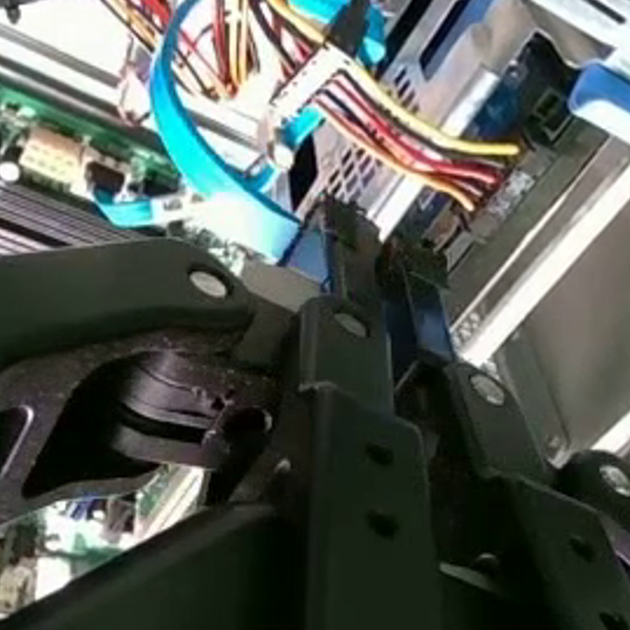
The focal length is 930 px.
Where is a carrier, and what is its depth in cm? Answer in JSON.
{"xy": [600, 87], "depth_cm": 18.0}
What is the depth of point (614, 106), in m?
0.179
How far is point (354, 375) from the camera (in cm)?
10.9
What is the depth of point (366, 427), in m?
0.095
